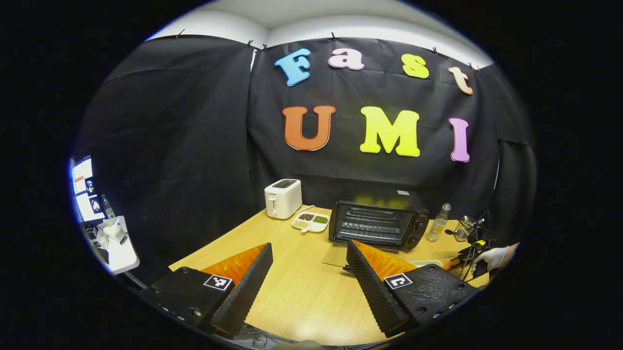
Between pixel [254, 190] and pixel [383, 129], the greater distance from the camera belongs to pixel [254, 190].
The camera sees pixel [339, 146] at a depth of 830 mm.
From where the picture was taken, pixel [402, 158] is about 727 mm away.
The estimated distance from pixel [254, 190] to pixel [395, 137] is 935 mm.
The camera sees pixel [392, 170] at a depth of 754 mm.
